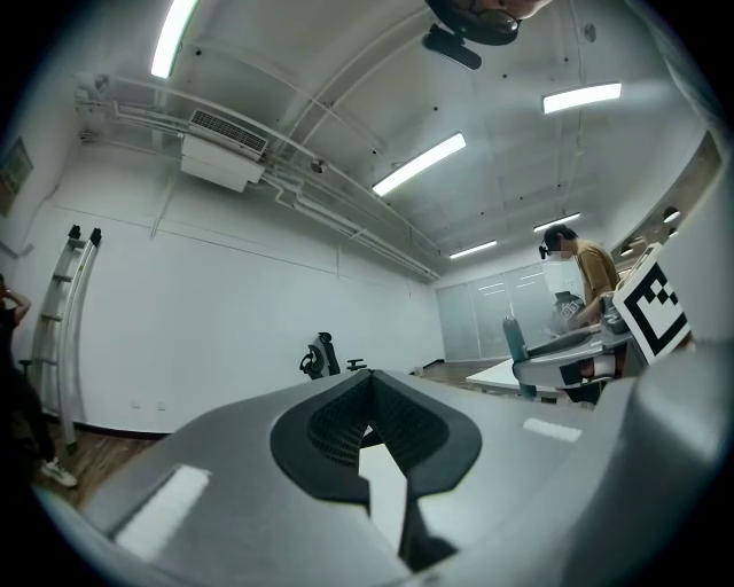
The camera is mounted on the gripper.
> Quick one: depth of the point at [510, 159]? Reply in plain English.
The depth is 422 cm.
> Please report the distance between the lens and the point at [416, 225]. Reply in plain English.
About 809 cm.
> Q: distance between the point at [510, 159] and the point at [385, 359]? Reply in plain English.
Roughly 879 cm.
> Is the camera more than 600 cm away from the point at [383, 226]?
Yes
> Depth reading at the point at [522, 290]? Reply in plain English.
Its depth is about 743 cm.
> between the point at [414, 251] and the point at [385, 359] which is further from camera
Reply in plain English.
The point at [414, 251] is farther.
